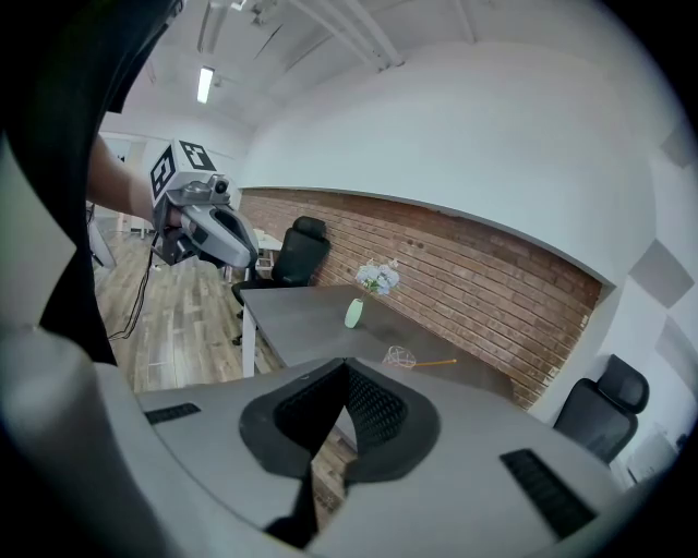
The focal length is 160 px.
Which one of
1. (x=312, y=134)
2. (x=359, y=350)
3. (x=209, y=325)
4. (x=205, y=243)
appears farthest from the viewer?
(x=312, y=134)

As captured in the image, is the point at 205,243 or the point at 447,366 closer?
the point at 205,243

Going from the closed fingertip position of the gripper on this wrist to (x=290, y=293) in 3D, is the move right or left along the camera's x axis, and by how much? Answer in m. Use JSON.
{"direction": "left", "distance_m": 0.292}

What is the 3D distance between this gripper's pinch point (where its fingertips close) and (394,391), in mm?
46

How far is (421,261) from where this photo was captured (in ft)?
3.13

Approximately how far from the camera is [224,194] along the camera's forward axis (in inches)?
7.42

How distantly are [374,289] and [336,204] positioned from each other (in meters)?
1.08

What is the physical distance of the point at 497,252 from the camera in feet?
2.26

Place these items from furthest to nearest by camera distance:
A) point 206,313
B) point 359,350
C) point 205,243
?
point 206,313 > point 359,350 > point 205,243

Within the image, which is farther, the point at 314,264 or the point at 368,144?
the point at 314,264

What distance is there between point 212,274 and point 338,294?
215.1 centimetres

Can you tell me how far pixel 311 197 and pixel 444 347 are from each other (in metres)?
1.73

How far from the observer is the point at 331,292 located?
3.265 ft

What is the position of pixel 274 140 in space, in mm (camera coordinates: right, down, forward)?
(-1216, -2255, 2066)

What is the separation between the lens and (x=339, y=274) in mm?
1357

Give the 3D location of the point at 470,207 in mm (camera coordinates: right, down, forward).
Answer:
(589, -348, 661)

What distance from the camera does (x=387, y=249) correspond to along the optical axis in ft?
3.59

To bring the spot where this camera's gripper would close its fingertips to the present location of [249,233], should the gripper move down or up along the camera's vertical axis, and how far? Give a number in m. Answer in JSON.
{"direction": "up", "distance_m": 0.114}

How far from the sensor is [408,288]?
1007 millimetres

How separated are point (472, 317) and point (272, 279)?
5.452 feet

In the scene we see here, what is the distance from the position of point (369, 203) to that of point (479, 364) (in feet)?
4.12

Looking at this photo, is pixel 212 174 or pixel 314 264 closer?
pixel 212 174

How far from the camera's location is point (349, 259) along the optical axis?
1.29 meters

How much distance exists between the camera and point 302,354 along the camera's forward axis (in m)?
0.46

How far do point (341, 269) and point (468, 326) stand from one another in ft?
3.20

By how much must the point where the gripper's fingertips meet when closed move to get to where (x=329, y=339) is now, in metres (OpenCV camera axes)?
(-0.064, 0.168, 0.473)

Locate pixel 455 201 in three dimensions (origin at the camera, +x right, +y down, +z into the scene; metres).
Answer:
(0.533, -0.394, 0.703)
